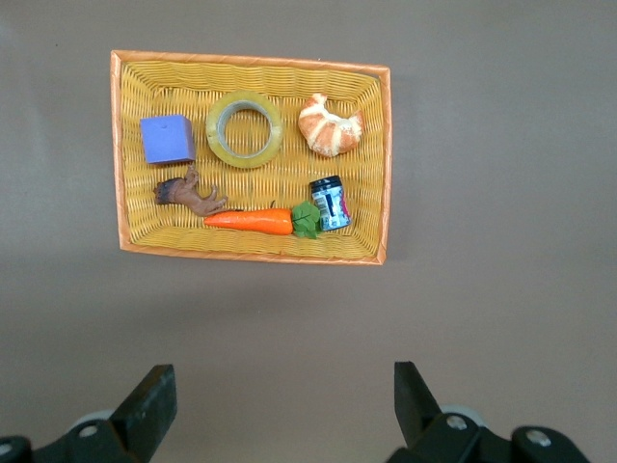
[request] In this image, is the basket @ (152, 84) narrower than 30 centimetres?
[reply] No
[request] Can I get the width of the tape @ (234, 101)? (Unit: cm) Round it. Number only.
[reply] 11
[request] How far from the tape @ (234, 101) is the basket @ (152, 84)? (Unit: cm) Round it. Number only.
[reply] 13
